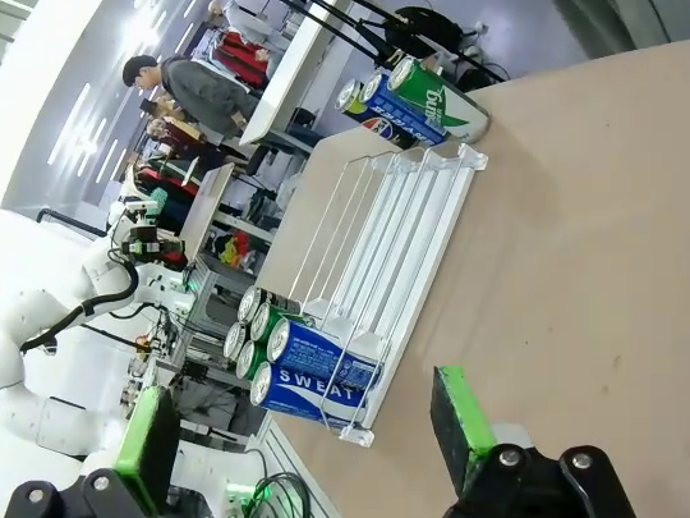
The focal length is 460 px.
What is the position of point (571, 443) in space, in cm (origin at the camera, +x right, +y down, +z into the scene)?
(17.8, 14.2, 31.3)

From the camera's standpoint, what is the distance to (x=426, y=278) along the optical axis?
1.820ft

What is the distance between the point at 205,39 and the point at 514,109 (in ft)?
21.054

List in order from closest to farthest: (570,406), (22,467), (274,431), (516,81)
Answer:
(570,406)
(516,81)
(274,431)
(22,467)

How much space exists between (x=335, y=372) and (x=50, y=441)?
773 millimetres

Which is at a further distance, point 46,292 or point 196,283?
point 196,283

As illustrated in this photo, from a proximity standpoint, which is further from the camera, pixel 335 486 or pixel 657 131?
pixel 335 486

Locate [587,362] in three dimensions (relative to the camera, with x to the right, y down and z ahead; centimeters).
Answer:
(19.5, 8.2, 33.2)

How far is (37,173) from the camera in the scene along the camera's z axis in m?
3.647

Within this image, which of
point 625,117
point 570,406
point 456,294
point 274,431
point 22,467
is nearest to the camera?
point 570,406

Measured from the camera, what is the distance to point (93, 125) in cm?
456.6

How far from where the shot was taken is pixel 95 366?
272.4 centimetres

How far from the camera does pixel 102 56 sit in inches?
148.92

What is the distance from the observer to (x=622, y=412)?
0.287 m

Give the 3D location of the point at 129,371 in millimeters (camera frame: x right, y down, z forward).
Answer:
(-1434, 753, 2819)

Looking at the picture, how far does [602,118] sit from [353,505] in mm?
510

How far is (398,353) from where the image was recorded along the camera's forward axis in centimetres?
54.5

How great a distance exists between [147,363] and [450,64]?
2507 mm

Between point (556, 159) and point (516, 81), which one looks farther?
point (516, 81)

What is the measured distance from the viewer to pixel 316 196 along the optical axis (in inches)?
40.25

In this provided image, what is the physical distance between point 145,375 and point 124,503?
2.943 metres

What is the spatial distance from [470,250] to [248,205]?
4185mm

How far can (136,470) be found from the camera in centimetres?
9.4
